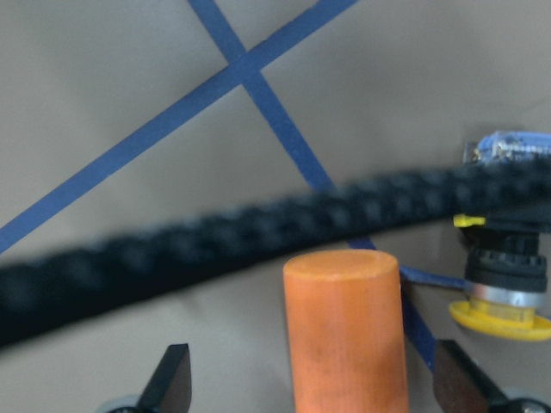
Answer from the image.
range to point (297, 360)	15 cm
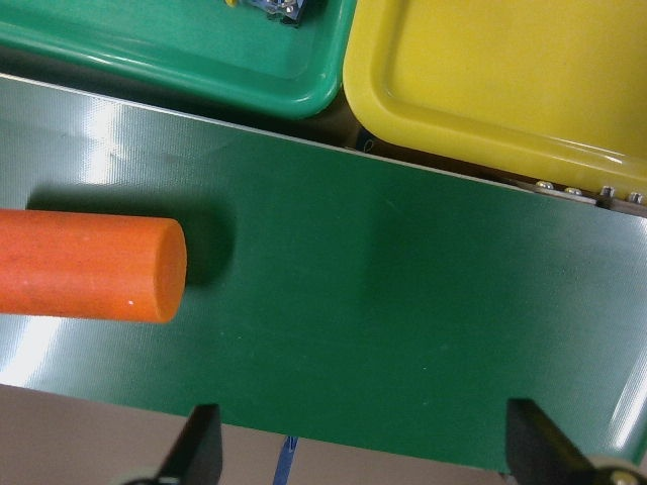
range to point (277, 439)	33 cm
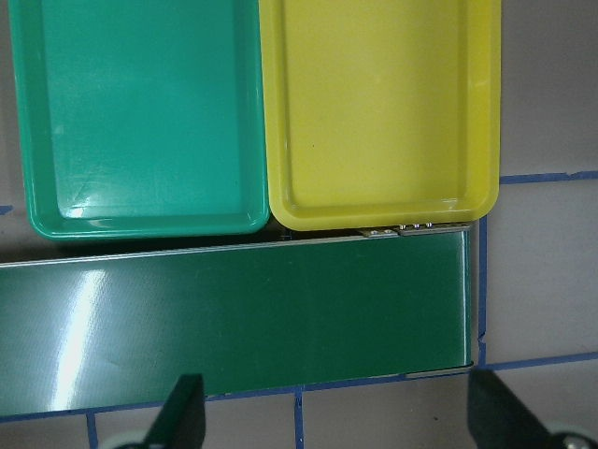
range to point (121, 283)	42 cm
